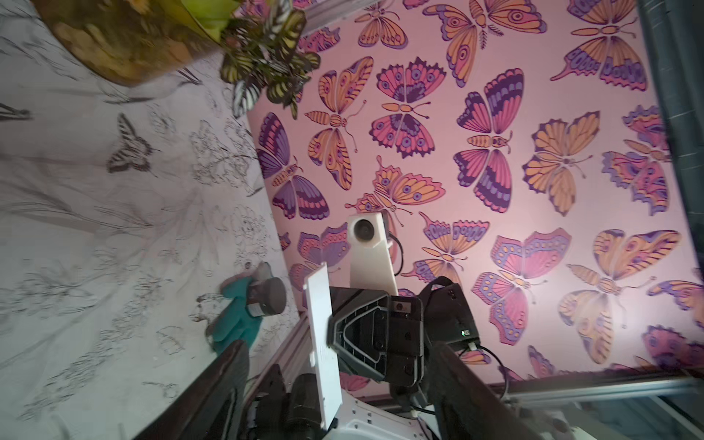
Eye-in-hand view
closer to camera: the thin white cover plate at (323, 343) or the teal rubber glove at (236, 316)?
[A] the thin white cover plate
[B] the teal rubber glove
A
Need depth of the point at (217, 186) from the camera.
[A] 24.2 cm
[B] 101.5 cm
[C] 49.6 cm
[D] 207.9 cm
C
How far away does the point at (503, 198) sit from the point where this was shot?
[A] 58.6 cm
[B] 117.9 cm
A
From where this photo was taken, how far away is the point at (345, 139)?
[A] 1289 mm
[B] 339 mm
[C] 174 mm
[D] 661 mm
D
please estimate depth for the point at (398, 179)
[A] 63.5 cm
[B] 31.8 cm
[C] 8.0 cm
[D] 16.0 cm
A
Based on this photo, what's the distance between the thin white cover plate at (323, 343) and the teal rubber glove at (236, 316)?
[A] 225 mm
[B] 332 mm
B
